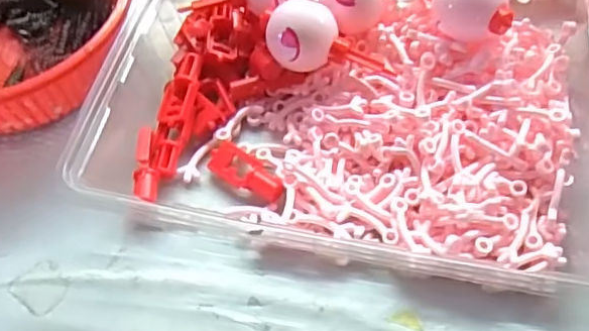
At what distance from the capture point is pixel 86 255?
266mm

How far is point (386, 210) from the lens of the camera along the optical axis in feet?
0.847

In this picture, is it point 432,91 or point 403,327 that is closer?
point 403,327

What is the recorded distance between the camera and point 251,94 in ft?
0.969

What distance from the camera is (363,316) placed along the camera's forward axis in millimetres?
246

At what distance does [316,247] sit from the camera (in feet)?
0.833

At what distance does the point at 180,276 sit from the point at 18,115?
0.108 meters

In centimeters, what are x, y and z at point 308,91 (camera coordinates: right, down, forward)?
(0.7, -3.7, 29.2)

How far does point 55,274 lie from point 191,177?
0.233 feet

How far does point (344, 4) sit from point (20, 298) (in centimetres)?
19.6

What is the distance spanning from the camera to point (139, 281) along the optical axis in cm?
25.7

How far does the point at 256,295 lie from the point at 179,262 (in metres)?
0.038

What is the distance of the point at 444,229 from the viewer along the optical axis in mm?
251

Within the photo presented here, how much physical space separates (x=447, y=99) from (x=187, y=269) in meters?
0.140

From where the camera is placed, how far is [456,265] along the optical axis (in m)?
0.237

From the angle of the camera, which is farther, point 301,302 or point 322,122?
point 322,122

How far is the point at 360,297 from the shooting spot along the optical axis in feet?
0.822

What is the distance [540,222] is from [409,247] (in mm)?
59

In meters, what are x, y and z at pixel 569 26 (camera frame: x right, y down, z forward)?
(0.137, -0.069, 0.284)

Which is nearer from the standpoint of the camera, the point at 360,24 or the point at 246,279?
the point at 246,279

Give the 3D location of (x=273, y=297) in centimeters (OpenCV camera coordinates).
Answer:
(-0.9, 5.6, 25.1)
